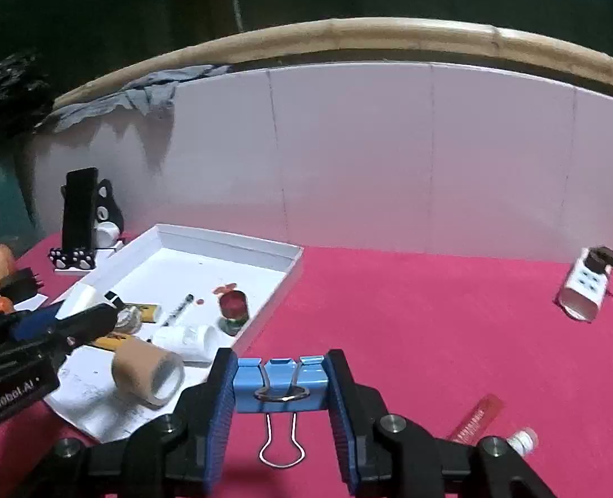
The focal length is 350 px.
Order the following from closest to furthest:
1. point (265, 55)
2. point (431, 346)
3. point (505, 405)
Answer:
point (505, 405) < point (431, 346) < point (265, 55)

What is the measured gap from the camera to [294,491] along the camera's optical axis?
19.9cm

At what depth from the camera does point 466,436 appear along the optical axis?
0.209m

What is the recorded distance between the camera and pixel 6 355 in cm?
10.6

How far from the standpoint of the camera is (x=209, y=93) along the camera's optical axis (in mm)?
412

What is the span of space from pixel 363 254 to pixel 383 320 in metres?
0.132

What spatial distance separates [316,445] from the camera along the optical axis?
23.2 centimetres

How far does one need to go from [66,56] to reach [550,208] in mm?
996

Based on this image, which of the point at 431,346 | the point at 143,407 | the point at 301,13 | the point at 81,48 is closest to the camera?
the point at 143,407

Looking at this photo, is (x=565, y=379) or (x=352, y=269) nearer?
(x=565, y=379)

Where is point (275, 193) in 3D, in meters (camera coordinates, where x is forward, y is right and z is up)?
(0.466, -0.042, 0.075)

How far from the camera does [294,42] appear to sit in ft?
1.266

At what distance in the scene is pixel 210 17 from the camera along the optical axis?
45.2 centimetres

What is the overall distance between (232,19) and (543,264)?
0.585m

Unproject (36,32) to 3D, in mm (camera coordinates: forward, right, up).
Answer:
(544, -674, 579)

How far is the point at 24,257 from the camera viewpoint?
527mm

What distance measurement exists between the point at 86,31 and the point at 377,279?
2.592 ft

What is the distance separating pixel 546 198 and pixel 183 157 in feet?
1.657

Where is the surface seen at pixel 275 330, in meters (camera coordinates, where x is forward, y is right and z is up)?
(0.348, -0.032, -0.084)

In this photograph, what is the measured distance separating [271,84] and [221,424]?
399 millimetres

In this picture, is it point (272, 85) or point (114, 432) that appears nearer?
point (114, 432)

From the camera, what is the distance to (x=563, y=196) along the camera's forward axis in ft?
1.175
